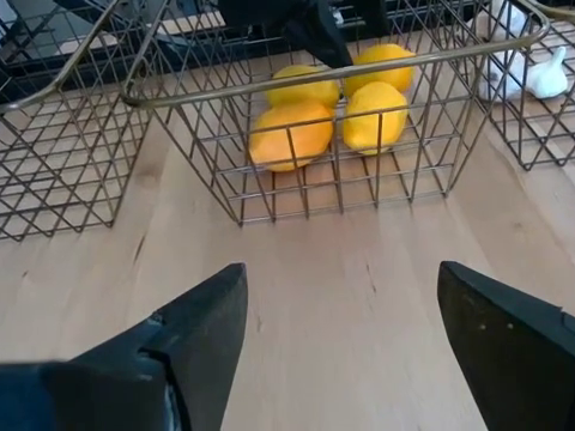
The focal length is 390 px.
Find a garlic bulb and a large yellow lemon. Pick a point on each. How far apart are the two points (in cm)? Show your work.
Garlic bulb: pixel (546, 77), depth: about 33.8 cm
Large yellow lemon: pixel (375, 96), depth: about 30.3 cm
Difference in the image plane: about 15.9 cm
Depth difference = 33.8 - 30.3 = 3.5 cm
Straight-line distance = sqrt(difference in the image plane^2 + depth difference^2) = sqrt(15.9^2 + 3.5^2) = 16.3 cm
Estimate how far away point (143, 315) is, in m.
0.25
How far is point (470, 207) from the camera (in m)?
0.28
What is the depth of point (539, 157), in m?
0.30
